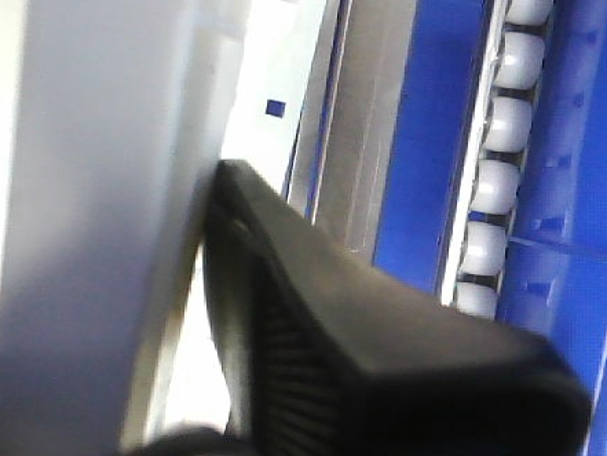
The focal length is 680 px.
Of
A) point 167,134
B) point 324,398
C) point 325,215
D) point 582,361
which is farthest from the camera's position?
point 325,215

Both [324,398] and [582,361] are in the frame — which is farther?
[582,361]

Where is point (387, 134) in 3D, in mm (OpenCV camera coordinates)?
(39, -43, 318)

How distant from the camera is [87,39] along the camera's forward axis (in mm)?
79

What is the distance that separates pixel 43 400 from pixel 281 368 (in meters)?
0.030

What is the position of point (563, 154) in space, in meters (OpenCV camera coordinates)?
(0.116, -0.032, 0.311)

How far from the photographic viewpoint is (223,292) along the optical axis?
0.106 metres

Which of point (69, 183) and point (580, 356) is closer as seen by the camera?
point (69, 183)

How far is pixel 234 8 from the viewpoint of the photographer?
0.288ft

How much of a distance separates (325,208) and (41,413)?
24.5 centimetres

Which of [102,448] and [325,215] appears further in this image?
[325,215]

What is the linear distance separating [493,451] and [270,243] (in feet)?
0.129

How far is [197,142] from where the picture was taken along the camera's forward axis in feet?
0.299

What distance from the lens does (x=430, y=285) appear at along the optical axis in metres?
0.402

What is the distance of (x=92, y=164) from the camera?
8.1 centimetres

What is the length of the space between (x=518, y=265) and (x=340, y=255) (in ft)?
0.885

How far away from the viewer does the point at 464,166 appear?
0.352 metres

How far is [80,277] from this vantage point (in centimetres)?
8.2

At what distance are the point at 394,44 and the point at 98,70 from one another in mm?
256

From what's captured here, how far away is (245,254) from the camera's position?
0.303 ft

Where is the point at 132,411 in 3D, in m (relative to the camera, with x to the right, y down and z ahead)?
(-0.022, 0.024, 0.087)

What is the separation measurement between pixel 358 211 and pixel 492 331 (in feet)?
0.852

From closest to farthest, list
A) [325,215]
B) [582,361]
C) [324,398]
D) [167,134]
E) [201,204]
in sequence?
[324,398]
[167,134]
[201,204]
[582,361]
[325,215]
